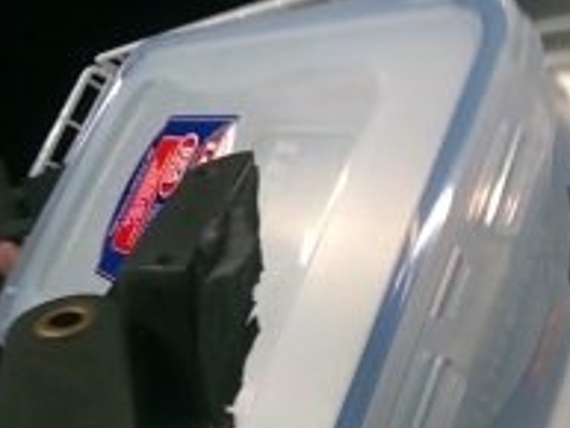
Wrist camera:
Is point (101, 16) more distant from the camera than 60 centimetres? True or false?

true

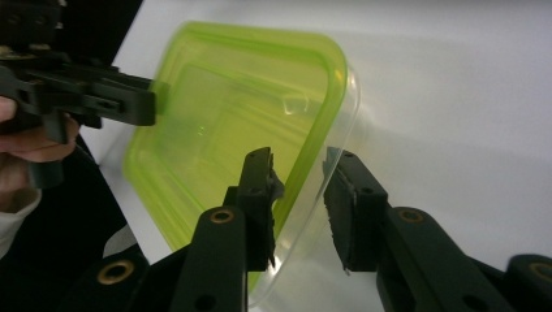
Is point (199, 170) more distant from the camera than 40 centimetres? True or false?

false

